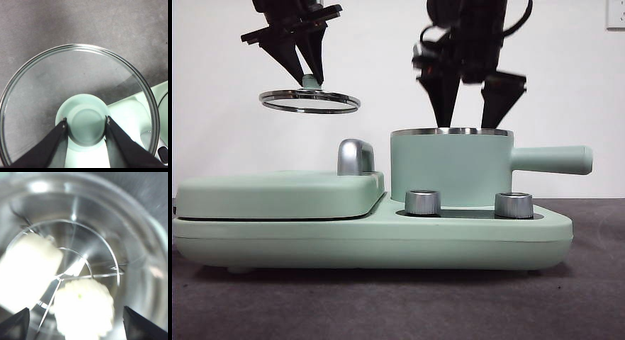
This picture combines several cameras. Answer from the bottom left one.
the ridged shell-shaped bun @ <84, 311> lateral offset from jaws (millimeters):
right: 5
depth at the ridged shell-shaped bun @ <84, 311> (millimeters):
142
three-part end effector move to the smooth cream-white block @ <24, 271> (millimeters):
left: 38, up: 23 and forward: 16
